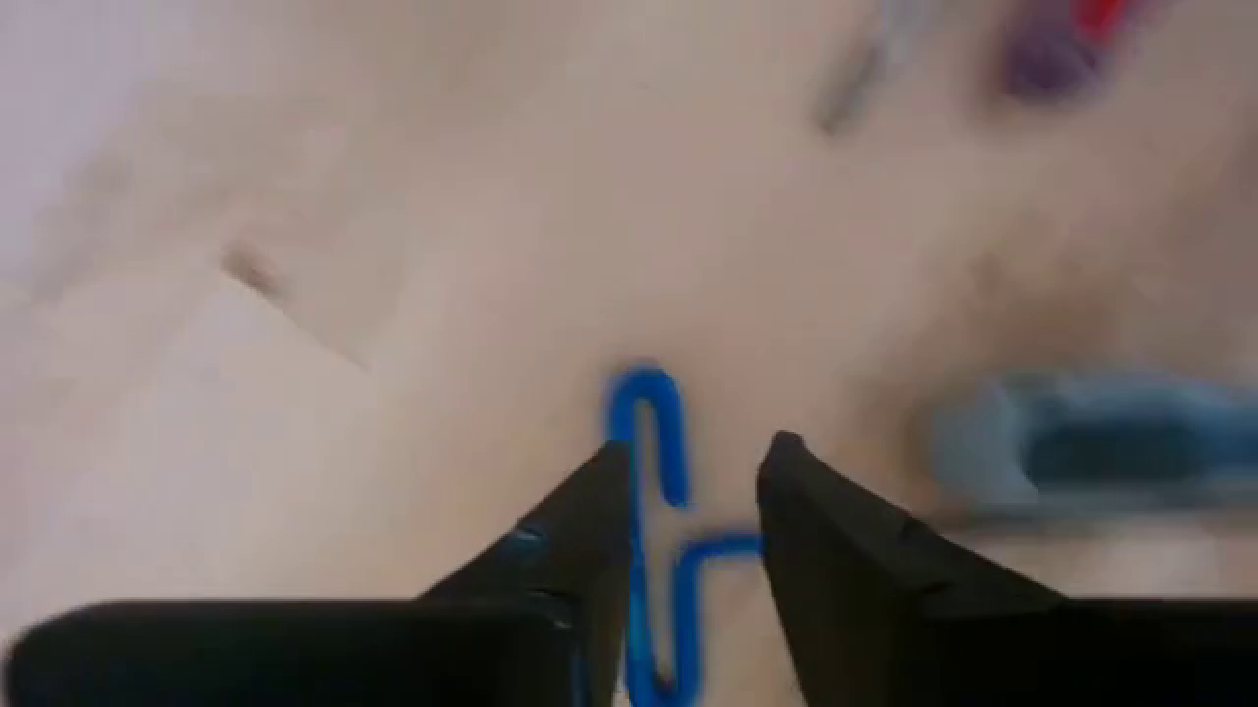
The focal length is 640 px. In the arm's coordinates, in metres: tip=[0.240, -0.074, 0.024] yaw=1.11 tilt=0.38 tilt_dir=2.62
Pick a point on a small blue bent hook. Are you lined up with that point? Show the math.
Small blue bent hook: pixel (673, 448)
Where the gripper would land: (677, 449)
Error right in the picture ~ -0.001 m
Error up in the picture ~ 0.000 m
Picture right, in the arm's axes = (cos(yaw), sin(yaw)) = (cos(1.11), sin(1.11)) = (0.445, 0.896)
Picture up, in the arm's axes = (-sin(yaw), cos(yaw)) = (-0.896, 0.445)
Move = error right * picture right + error up * picture up = -0.001 * (0.445, 0.896) + 0.000 * (-0.896, 0.445) = (0.000, -0.001) m
Goal = tip + move = (0.240, -0.074) + (0.000, -0.001) = (0.240, -0.075) m
Length of the move = sqrt(0.000**2 + (-0.001)**2) = 0.001 m
Lined up (within 0.02 m)? 0.001 < 0.02, so yes
